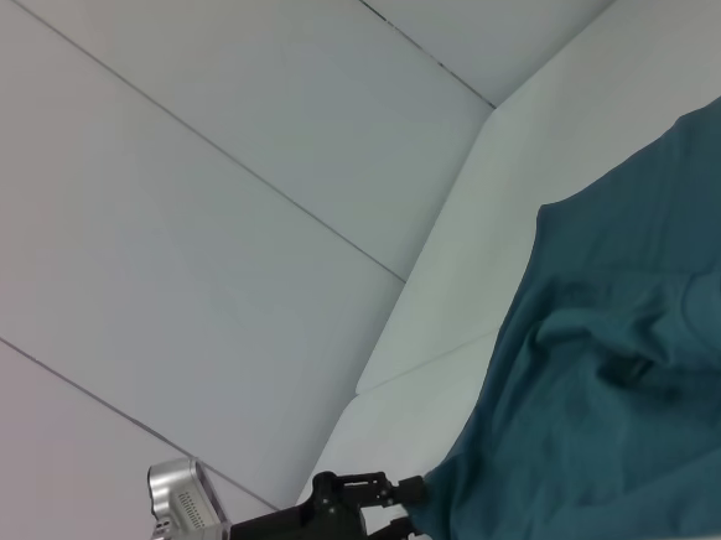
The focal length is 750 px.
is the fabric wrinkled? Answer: yes, it's wrinkled
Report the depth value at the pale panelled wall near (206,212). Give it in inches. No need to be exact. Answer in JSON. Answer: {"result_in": 42}
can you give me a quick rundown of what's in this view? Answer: the view is tilted, with big pale panels split by thin dark lines filling the left side. a rumpled piece of cloth lies over a whitish surface on the right. at the bottom there's a black gripper with its tips against the edge of the cloth, and a silvery part next to it.
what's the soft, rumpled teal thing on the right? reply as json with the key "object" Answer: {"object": "cloth"}
